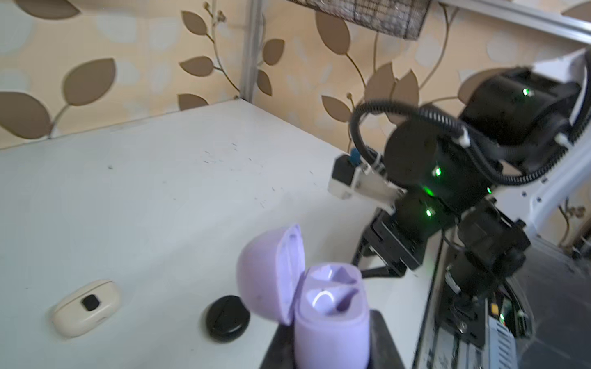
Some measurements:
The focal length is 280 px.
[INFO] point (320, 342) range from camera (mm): 68
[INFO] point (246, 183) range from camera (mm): 575
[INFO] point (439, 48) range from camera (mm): 602
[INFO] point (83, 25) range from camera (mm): 560
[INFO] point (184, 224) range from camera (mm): 464
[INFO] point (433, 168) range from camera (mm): 212
